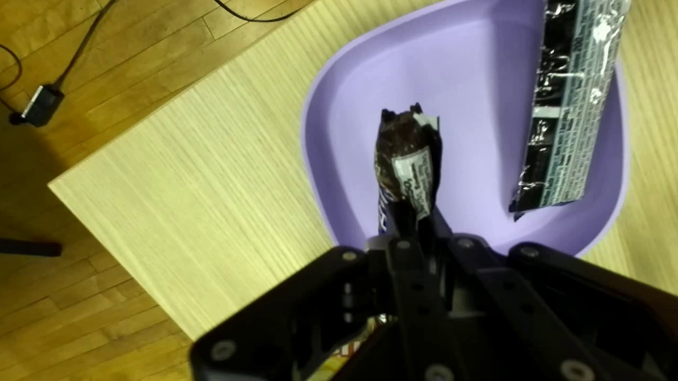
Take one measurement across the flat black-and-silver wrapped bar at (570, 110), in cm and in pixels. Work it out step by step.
Physical size ≈ 3.6 cm
Edges: (533, 103), (601, 116)
Apparent size = √((601 − 533)² + (116 − 103)²) = 69 px
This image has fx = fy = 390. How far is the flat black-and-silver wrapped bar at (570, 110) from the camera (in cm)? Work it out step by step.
Distance from the camera = focal length × physical size / apparent size = 390 × 3.6 / 69 = 20.3 cm
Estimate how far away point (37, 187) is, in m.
1.080
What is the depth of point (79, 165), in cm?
27.1
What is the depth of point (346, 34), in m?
0.234
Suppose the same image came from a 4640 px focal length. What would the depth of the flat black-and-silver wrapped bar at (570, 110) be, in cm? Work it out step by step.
Distance from the camera = focal length × physical size / apparent size = 4640 × 3.6 / 69 = 242.1 cm
